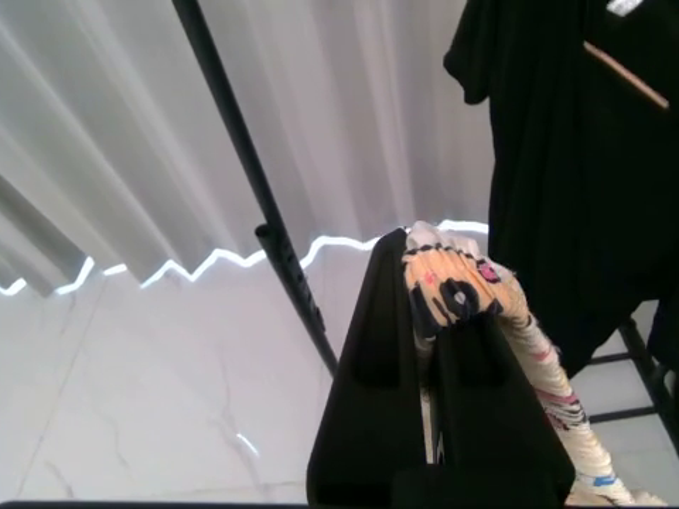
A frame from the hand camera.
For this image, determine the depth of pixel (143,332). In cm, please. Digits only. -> 147.0
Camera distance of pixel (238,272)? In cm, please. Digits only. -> 155.2
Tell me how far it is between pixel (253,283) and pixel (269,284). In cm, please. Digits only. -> 5.4
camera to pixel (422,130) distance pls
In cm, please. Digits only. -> 133.3
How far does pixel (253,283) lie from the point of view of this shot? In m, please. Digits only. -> 1.509
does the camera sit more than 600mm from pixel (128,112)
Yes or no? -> Yes.
